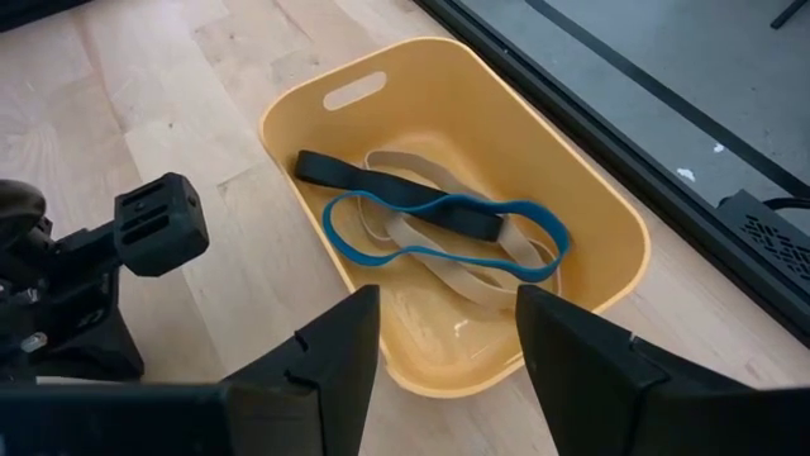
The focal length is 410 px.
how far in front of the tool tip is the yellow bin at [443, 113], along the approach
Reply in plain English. Approximately 8.6 inches.
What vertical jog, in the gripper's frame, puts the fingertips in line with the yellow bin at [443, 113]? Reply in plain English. The yellow bin at [443, 113] is 1.2 inches up.
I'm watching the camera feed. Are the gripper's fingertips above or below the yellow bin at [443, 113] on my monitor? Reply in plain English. In the picture, the gripper's fingertips are below the yellow bin at [443, 113].
